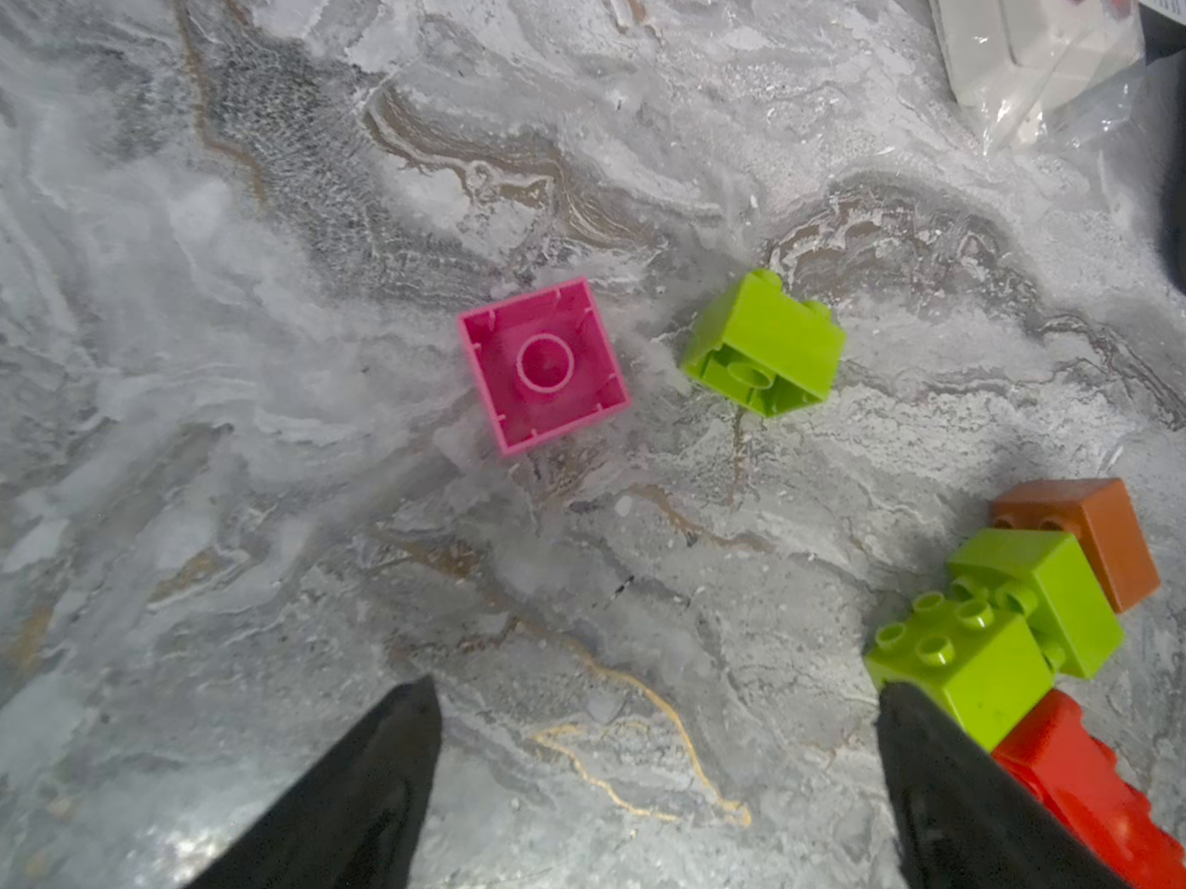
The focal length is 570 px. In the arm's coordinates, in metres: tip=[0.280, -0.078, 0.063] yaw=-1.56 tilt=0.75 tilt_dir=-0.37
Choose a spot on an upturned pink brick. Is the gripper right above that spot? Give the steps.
Upturned pink brick: at (544, 363)
Where the gripper would land: (588, 654)
Error right in the picture: about -0.015 m
Error up in the picture: about 0.066 m
Picture right, in the arm's axes = (cos(yaw), sin(yaw)) = (cos(-1.56), sin(-1.56)) = (0.011, -1.000)
Picture up, in the arm's axes = (-sin(yaw), cos(yaw)) = (1.000, 0.011)
Move = error right * picture right + error up * picture up = -0.015 * (0.011, -1.000) + 0.066 * (1.000, 0.011) = (0.066, 0.016) m
Target = tip + move = (0.280, -0.078) + (0.066, 0.016) = (0.346, -0.062) m
Distance to move = sqrt(0.066^2 + 0.016^2) = 0.068 m
Lined up (within 0.02 m)? 0.068 >= 0.02, so no
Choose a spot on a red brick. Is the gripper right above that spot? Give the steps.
Red brick: at (1109, 804)
Where the gripper would land: (588, 654)
Error right in the picture: about 0.136 m
Error up in the picture: about -0.038 m
Picture right, in the arm's axes = (cos(yaw), sin(yaw)) = (cos(-1.56), sin(-1.56)) = (0.011, -1.000)
Picture up, in the arm's axes = (-sin(yaw), cos(yaw)) = (1.000, 0.011)
Move = error right * picture right + error up * picture up = 0.136 * (0.011, -1.000) + (-0.038) * (1.000, 0.011) = (-0.037, -0.136) m
Target = tip + move = (0.280, -0.078) + (-0.037, -0.136) = (0.243, -0.214) m
Distance to move = sqrt((-0.037)^2 + (-0.136)^2) = 0.141 m
Lined up (within 0.02 m)? 0.141 >= 0.02, so no
